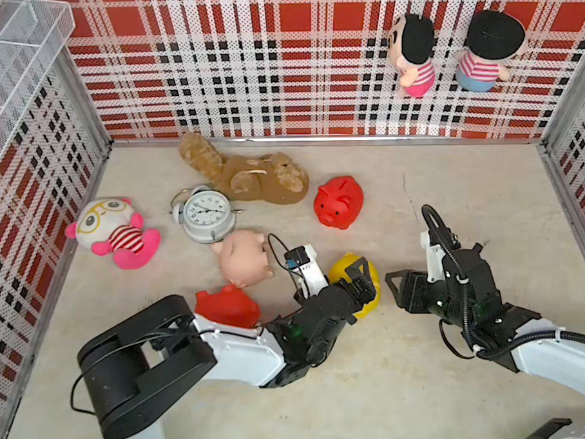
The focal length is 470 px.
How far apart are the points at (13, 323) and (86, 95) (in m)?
0.54
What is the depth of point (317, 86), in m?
1.18
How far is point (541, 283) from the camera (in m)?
0.98
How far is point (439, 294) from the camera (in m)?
0.76
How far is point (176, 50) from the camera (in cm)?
107.2
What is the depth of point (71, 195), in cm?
113.4
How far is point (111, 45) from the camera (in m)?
1.05
